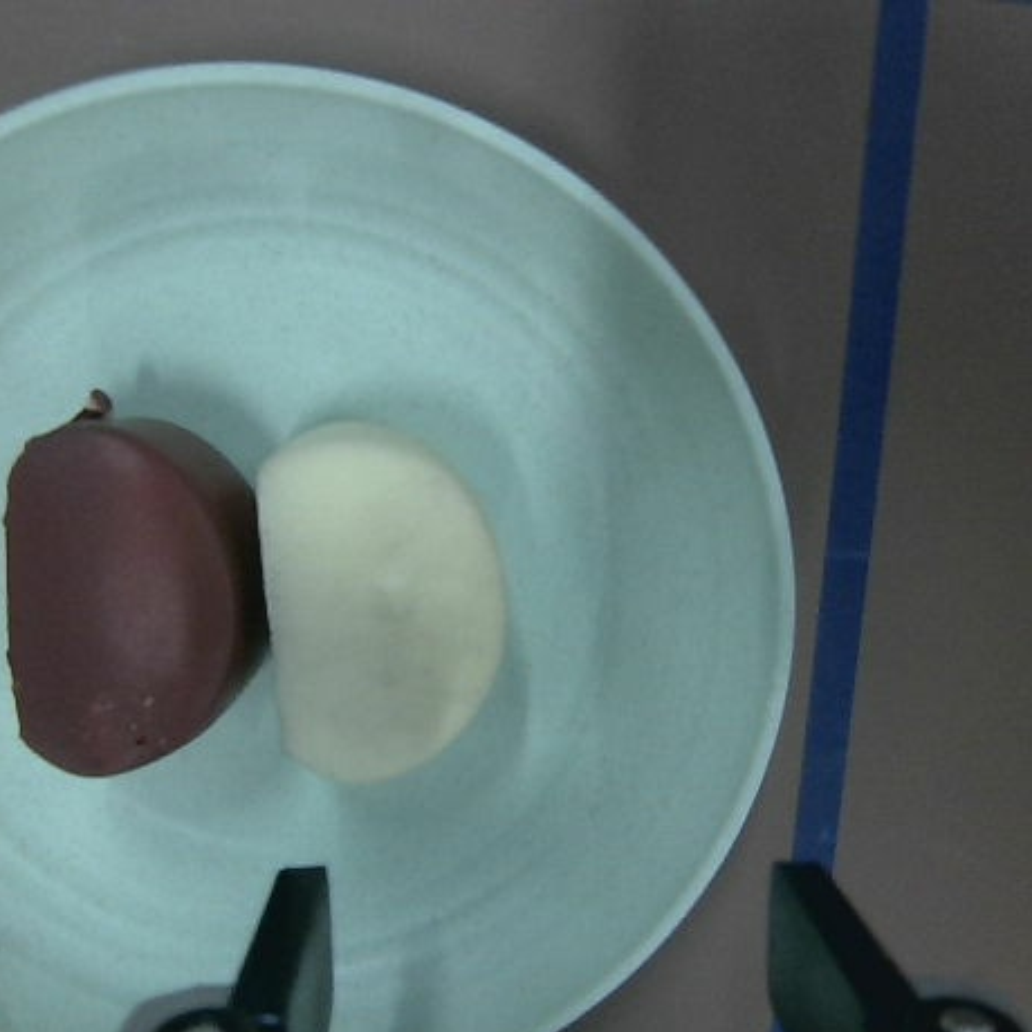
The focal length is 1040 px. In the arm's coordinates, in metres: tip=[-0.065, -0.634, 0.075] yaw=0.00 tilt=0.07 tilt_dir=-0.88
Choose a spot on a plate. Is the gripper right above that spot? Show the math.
Plate: at (263, 252)
Spot straight below the gripper: (512, 767)
Offset right in the image: about -0.048 m
Offset up in the image: about 0.106 m
Image right, in the arm's axes = (cos(yaw), sin(yaw)) = (cos(0.00), sin(0.00)) = (1.000, 0.000)
Image up, in the arm's axes = (-sin(yaw), cos(yaw)) = (0.000, 1.000)
Move = offset right * image right + offset up * image up = -0.048 * (1.000, 0.000) + 0.106 * (0.000, 1.000) = (-0.048, 0.106) m
New position = tip + move = (-0.065, -0.634) + (-0.048, 0.106) = (-0.113, -0.528) m
Distance to move = sqrt((-0.048)^2 + 0.106^2) = 0.116 m
Lined up (within 0.02 m)? 0.116 >= 0.02, so no
